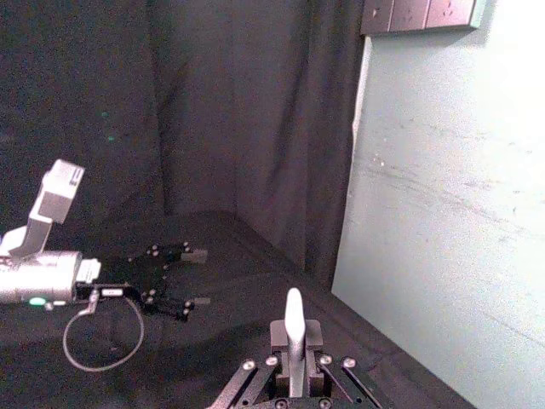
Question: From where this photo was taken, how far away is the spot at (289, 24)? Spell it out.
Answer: Seventy-eight centimetres

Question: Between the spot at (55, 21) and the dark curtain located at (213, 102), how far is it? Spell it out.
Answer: Thirty-four centimetres

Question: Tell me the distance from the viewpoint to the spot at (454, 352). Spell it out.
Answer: Seventy-four centimetres

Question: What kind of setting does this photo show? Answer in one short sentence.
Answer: It shows a robot workspace covered and backed with dark cloth, next to a pale, scuffed wall or panel.

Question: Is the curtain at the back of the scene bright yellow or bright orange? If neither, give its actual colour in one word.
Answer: Black

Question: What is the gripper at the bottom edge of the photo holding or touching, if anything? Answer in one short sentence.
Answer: It seems to have a pale, upright object with a rounded tip between its jaws, though this may be part of the gripper itself.

